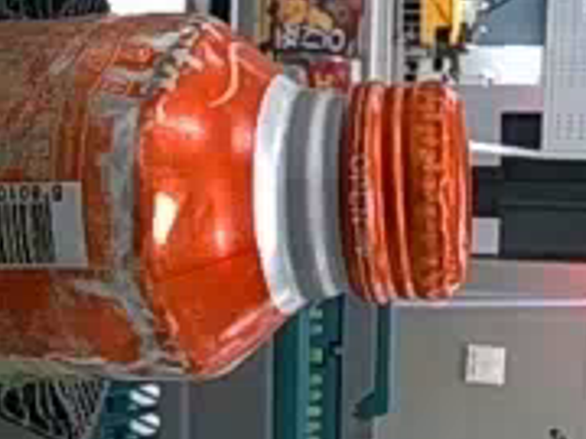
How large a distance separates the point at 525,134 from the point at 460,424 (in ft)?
3.837

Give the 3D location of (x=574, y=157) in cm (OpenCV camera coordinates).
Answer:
(61.0, -13.4, 146.5)

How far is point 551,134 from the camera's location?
4.833ft

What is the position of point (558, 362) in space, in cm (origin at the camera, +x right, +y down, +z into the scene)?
(86.3, 46.7, 222.0)

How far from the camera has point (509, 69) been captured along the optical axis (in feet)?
26.641

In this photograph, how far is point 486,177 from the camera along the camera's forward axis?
147.9cm

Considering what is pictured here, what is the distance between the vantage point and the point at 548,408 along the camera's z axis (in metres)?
2.237

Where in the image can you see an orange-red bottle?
[206, 170]

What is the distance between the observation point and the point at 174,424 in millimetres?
284

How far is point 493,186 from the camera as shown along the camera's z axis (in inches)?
58.02

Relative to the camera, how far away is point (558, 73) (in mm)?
1459

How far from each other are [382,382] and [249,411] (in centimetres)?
31.4

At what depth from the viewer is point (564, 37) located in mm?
1448
